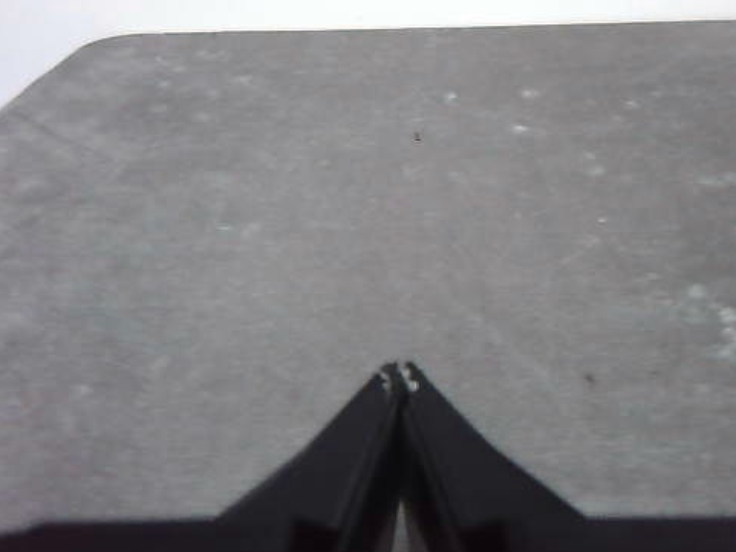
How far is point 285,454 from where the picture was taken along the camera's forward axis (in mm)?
276

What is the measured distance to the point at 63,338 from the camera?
341 millimetres

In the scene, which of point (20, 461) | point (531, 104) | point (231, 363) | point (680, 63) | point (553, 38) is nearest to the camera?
point (20, 461)

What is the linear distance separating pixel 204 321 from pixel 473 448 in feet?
0.878

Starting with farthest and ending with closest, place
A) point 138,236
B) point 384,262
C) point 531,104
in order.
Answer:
point 531,104
point 138,236
point 384,262

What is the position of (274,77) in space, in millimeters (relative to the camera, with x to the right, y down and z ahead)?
(-86, -184, 639)

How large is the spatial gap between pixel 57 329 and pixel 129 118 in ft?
0.894

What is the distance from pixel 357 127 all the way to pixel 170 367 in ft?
0.913

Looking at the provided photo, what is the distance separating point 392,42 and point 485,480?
27.06 inches

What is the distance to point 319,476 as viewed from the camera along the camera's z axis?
0.295 ft

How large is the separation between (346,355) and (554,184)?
0.676ft

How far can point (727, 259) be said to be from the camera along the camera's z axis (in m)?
0.369

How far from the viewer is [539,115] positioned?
0.543 metres

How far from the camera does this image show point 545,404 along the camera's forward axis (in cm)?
29.0

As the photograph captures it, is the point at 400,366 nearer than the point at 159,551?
No

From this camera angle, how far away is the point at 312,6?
0.731 m

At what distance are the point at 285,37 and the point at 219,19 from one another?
0.072 meters

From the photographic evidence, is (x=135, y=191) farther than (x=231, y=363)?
Yes

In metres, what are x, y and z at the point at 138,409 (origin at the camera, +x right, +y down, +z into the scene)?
(-0.096, 0.056, 0.301)

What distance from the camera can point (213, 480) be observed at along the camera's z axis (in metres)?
0.269

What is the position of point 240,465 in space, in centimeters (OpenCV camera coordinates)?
(-4.9, 7.3, 27.3)

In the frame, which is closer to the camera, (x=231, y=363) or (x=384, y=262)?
(x=231, y=363)

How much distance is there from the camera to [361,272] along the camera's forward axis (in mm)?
374
